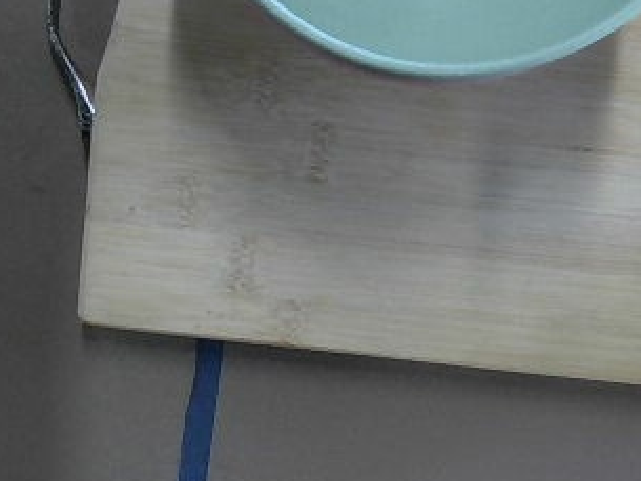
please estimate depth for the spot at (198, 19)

Estimated at 303 mm.

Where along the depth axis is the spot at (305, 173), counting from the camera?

Approximately 309 mm.

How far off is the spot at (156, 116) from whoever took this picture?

304 mm, roughly.

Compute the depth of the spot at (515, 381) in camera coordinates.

The camera is 330 mm from the spot at (515, 381).

